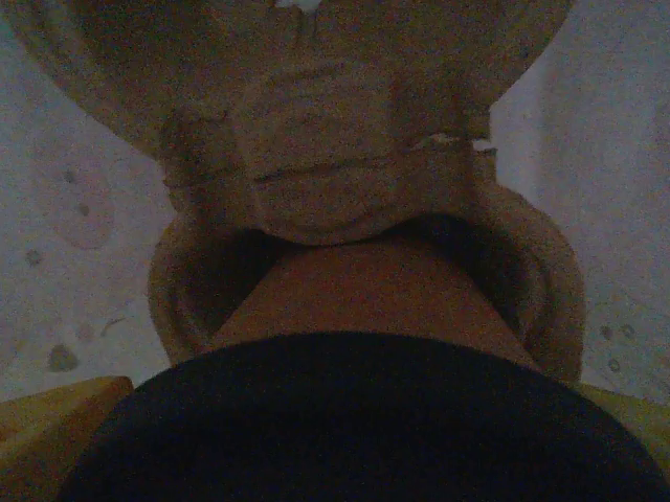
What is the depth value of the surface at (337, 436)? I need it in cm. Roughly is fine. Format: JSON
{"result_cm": 5}
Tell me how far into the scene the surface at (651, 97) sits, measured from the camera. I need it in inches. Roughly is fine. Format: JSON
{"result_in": 5}
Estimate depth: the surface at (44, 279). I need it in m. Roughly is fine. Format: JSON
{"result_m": 0.16}
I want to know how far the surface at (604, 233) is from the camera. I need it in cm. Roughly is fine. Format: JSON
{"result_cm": 14}
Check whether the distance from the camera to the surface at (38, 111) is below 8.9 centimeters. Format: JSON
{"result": false}
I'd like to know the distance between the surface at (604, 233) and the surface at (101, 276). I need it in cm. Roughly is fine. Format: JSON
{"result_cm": 18}
